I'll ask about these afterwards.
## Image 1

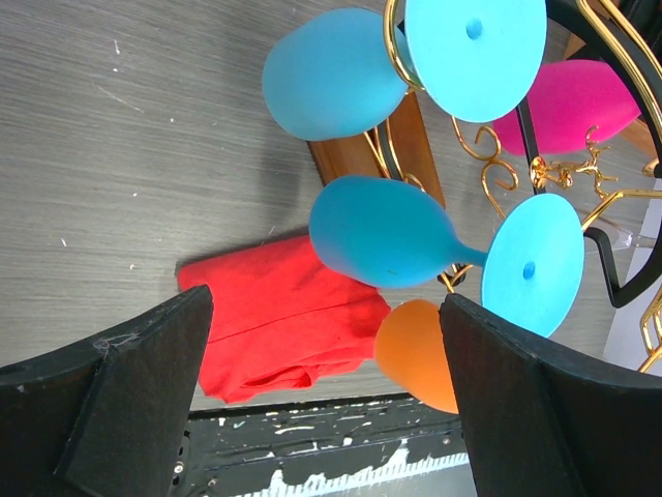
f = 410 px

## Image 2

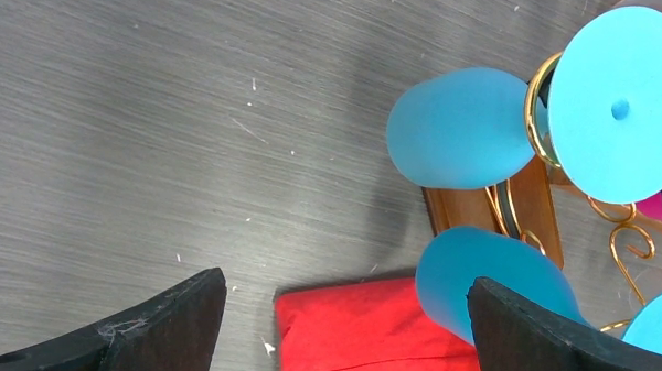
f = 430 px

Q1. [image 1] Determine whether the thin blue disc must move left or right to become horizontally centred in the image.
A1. Left

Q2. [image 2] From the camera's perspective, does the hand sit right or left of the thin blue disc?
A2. Left

